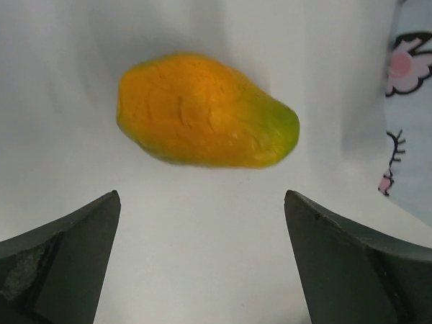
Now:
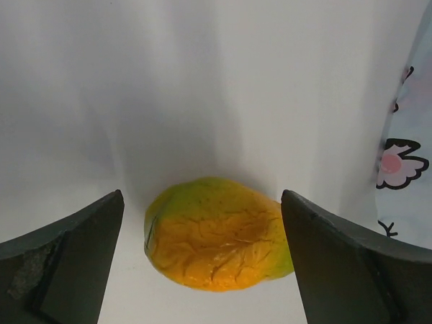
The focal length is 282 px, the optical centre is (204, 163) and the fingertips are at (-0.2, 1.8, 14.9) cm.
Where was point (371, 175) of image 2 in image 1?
[379, 84]
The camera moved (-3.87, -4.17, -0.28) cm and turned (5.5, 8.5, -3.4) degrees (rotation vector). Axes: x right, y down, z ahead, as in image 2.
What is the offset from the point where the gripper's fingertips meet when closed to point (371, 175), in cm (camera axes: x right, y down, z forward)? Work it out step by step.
In image 1: (379, 84)
Lens distortion: small
With the camera's turn undone = (379, 84) rotated by (-5.5, -8.5, 3.4) degrees = (326, 126)
Parallax in y = 126 - 175 = -49 px
Pixels from centre = 126 - 163 = -37 px
Depth = (focal length × move down - pixels from centre × move ahead) / parallax = (282 × (-4.17) - (-37) × (-0.28)) / (-49) = (-1175.94 - 10.36) / (-49) = -1186.3 / (-49) = 24.2 cm
Right of the camera = (x - centre x) × depth / focal length = (371 - 204) × 24.2 / 282 = 14.3 cm
Down from the camera = (y - centre y) × depth / focal length = (175 - 163) × 24.2 / 282 = 1.0 cm
Offset = (right, down, depth) - fingertips = (14.3, 1.0, 24.2) - (-0.2, 1.8, 14.9) = (14.5, -0.8, 9.3) cm
If I closed now, would that point be between the fingertips? no
